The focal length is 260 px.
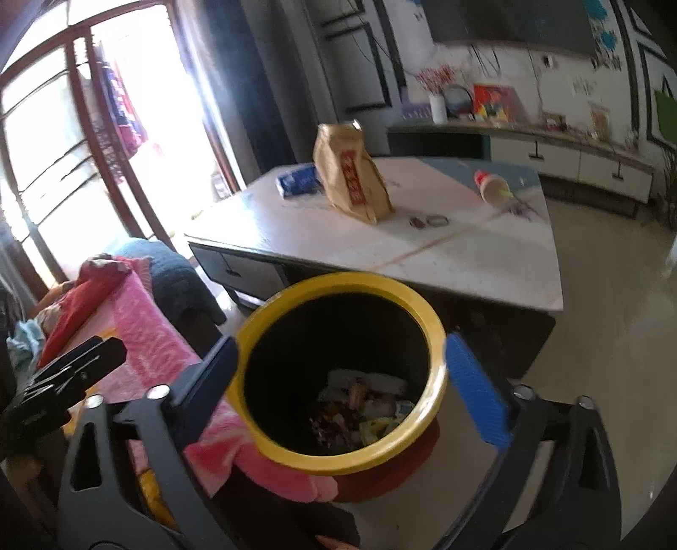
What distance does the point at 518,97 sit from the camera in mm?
1185

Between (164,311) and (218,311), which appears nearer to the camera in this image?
(164,311)

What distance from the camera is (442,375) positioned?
0.730ft

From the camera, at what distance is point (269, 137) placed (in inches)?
68.67

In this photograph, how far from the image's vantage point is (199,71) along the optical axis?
121.0 cm

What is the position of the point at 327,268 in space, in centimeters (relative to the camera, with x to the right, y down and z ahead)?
(-2.3, -0.2, 55.8)

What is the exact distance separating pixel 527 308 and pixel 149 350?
57.4cm

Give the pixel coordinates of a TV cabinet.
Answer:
[571,157]

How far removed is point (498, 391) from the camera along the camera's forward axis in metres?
0.068

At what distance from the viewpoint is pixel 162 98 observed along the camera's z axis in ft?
5.154

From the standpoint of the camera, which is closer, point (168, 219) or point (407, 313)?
point (407, 313)

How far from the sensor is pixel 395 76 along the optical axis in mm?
1619

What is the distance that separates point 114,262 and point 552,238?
3.365 ft

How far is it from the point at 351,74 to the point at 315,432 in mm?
2361

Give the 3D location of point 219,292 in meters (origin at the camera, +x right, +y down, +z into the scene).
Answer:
(-0.669, 0.128, 1.363)

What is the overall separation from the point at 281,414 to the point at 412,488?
1.317 feet

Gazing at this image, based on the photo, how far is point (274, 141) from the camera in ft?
5.852

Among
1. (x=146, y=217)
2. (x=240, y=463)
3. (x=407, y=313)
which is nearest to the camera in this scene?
(x=240, y=463)
